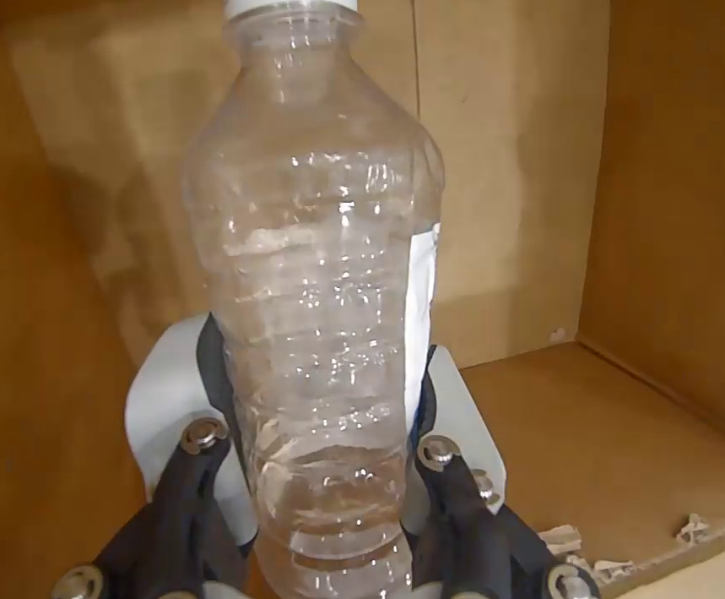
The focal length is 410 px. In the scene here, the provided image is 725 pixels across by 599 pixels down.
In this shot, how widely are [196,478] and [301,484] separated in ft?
0.10

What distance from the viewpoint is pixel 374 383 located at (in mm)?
95

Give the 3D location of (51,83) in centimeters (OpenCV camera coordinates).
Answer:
(-13.5, -9.5, 17.1)

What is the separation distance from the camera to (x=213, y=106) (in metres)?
0.19

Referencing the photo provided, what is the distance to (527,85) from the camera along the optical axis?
0.23 meters

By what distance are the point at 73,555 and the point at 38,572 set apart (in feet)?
0.06

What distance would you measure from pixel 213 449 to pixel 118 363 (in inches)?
5.66

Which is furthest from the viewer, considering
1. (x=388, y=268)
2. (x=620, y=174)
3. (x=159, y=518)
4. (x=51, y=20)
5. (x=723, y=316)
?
(x=620, y=174)

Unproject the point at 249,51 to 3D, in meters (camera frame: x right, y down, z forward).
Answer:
(-0.024, -0.053, 0.090)

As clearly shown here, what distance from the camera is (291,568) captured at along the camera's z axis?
10.4 cm

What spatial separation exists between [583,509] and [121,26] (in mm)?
287

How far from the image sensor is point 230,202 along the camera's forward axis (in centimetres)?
8.3

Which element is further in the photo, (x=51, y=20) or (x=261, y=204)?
(x=51, y=20)

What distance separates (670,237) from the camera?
0.22 metres

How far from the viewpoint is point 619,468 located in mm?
187

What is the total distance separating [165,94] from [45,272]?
3.80 inches

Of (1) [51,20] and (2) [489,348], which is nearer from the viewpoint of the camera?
(1) [51,20]

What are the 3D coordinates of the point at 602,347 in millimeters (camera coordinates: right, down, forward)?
(161, 32, 279)

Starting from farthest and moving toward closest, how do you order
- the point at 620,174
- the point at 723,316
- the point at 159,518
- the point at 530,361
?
the point at 530,361 > the point at 620,174 > the point at 723,316 > the point at 159,518

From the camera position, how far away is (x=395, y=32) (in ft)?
0.68

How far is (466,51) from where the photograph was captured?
218 mm

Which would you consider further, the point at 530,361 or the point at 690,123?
the point at 530,361

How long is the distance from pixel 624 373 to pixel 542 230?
104mm
